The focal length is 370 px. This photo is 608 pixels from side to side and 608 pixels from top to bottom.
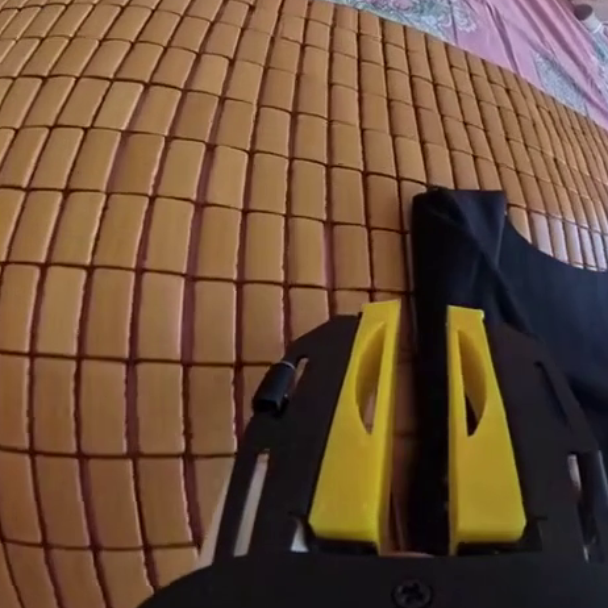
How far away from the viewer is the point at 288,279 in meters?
0.206

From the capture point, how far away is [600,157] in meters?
0.344

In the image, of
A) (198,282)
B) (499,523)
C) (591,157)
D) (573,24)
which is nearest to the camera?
(499,523)

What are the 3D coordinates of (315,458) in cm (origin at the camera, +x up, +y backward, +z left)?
(-3.2, -7.5, -0.1)

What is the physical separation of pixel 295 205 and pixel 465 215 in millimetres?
106

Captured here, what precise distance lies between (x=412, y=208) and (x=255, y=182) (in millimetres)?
100

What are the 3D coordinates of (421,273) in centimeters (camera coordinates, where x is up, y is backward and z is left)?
(1.8, -20.8, -6.8)

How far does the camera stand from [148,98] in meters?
0.219

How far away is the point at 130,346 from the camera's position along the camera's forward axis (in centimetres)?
17.7

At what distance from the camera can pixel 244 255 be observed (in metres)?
0.205

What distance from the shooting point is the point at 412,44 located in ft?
0.990

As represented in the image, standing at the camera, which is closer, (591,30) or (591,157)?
(591,157)

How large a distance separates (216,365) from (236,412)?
0.081ft

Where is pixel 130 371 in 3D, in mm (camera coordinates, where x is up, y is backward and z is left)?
(-31, -174, 85)

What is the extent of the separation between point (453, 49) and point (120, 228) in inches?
14.22

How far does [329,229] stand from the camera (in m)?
0.222

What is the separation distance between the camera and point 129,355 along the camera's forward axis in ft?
0.577

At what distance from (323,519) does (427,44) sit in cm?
40.7

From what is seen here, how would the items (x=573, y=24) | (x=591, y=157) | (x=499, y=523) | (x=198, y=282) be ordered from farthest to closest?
(x=573, y=24) > (x=591, y=157) > (x=198, y=282) > (x=499, y=523)

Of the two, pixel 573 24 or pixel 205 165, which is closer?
pixel 205 165

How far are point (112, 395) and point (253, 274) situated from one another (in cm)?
9.4

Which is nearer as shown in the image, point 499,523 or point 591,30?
point 499,523

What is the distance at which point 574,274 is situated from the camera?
25.6 cm
